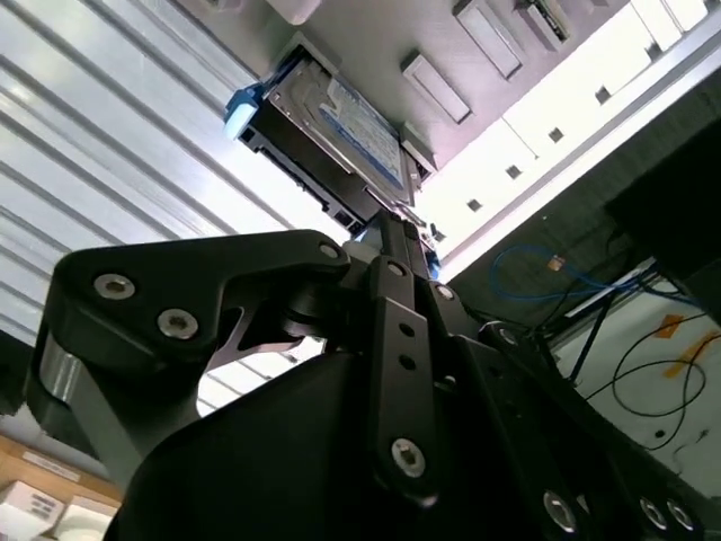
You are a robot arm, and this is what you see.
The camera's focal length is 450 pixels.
distant one of the surface at (206, 251), the surface at (395, 157) ... The surface at (395, 157).
nearest to cam (the surface at (550, 32)|the surface at (632, 144)) ... The surface at (550, 32).
depth gap the surface at (710, 253) vs the surface at (136, 231) ... 53.9 cm.
